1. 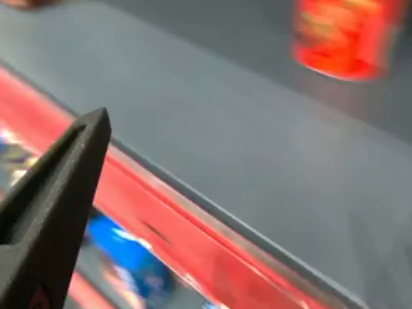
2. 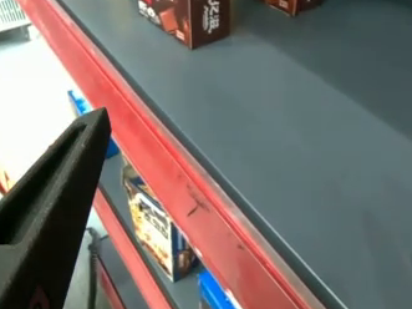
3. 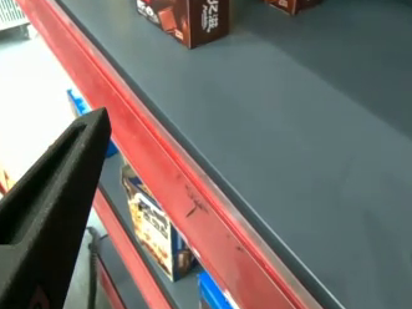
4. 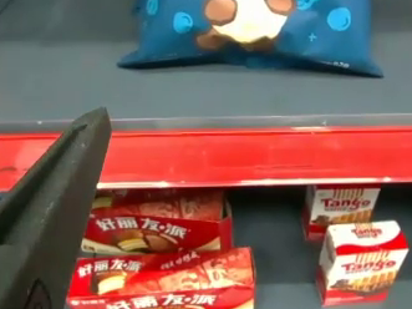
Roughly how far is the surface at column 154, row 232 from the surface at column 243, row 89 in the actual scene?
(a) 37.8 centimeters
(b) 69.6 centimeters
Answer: a
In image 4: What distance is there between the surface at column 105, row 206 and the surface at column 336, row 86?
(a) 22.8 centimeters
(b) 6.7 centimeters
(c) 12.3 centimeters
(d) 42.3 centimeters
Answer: d
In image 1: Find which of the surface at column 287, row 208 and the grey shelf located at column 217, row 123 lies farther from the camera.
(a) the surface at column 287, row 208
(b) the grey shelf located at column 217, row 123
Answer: b
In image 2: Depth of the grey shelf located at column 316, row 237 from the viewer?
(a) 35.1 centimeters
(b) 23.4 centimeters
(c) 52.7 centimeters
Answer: b
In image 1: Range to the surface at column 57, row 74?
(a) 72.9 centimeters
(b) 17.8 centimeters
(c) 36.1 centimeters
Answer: c
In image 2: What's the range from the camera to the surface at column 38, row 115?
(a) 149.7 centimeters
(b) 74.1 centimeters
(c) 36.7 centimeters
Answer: a
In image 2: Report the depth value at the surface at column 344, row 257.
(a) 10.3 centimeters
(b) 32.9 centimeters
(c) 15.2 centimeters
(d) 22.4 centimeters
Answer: d
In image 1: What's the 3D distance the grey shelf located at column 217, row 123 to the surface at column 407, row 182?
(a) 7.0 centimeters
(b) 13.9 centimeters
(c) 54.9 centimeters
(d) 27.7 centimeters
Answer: b
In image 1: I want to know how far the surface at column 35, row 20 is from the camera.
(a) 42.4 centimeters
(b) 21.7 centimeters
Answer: a
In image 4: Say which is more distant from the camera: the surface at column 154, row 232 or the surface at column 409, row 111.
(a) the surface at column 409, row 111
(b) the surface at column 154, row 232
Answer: b
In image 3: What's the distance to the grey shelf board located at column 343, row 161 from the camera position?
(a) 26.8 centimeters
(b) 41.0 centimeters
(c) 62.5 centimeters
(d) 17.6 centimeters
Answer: a
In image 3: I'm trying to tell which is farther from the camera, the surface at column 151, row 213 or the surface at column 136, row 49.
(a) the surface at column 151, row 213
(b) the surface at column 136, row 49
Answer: a
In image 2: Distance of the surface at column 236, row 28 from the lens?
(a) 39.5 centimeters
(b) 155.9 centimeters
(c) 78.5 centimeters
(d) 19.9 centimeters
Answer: a
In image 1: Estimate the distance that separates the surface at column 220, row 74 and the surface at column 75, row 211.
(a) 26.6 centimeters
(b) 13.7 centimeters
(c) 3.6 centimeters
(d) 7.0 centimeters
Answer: a
